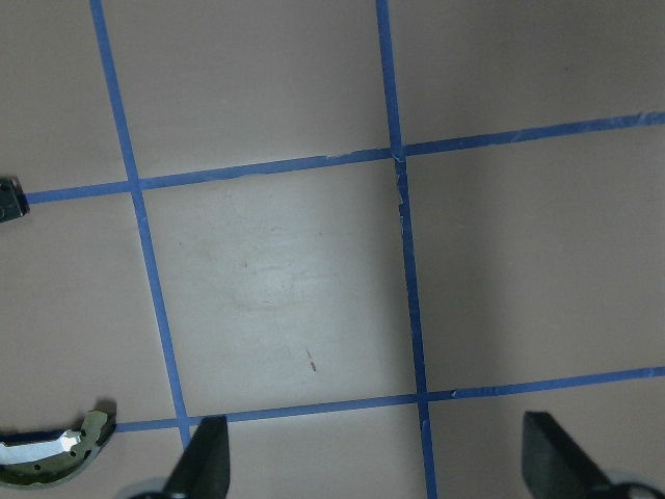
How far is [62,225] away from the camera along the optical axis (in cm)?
44.6

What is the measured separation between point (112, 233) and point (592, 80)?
0.45m

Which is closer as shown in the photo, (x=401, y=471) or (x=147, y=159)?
(x=147, y=159)

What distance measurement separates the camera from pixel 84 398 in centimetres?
48.1

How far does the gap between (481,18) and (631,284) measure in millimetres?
275

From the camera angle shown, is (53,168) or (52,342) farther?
(52,342)

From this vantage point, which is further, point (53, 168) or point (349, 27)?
point (53, 168)

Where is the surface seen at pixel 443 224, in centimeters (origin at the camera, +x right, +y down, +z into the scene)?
(9.8, -2.5, 43.8)

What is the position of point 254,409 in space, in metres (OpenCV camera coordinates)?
(-0.081, 0.157, 0.479)

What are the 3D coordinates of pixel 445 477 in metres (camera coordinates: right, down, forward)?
(0.112, 0.230, 0.490)

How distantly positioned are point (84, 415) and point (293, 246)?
275 mm

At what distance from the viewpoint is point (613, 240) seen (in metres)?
0.44

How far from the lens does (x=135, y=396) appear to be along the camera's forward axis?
1.573 ft

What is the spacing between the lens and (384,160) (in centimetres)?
42.8

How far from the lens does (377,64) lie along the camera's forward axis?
0.41 meters

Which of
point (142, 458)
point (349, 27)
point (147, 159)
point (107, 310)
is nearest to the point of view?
point (349, 27)

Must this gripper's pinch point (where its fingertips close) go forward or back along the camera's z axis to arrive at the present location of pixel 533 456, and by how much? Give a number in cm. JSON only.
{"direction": "back", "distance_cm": 2.3}

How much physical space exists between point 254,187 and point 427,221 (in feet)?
0.53

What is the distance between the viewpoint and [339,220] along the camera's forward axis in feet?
1.44

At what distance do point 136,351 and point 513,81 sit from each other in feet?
1.40

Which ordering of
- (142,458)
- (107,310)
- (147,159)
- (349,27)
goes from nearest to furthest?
(349,27), (147,159), (107,310), (142,458)

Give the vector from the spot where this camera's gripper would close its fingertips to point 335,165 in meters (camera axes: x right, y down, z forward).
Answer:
(-0.013, -0.134, 0.269)

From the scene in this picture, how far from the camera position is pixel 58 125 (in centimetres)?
42.7

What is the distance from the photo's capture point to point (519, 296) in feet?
1.48

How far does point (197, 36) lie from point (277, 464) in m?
0.41

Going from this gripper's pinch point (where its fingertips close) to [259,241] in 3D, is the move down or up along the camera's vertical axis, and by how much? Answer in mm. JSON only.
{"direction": "up", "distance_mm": 66}

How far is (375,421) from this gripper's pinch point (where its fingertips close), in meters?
0.34
